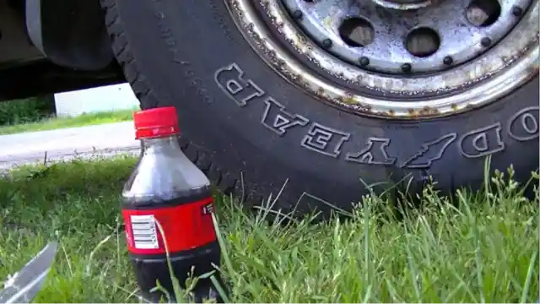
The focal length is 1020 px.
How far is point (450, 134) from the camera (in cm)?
79.0
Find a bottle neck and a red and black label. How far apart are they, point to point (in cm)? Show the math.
Bottle neck: pixel (161, 143), depth ≈ 75.5 cm
Red and black label: pixel (172, 226), depth ≈ 70.7 cm
Difference across the image ≈ 5.9 cm
Depth difference = 75.5 - 70.7 = 4.8 cm
Straight-line distance = √(difference across the image² + depth difference²) = √(5.9² + 4.8²) = 7.6 cm
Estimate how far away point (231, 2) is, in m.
0.832
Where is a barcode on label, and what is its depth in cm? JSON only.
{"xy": [144, 232], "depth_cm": 71.0}
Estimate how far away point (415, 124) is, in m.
0.800
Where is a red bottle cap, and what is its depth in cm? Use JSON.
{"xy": [156, 122], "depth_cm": 71.9}
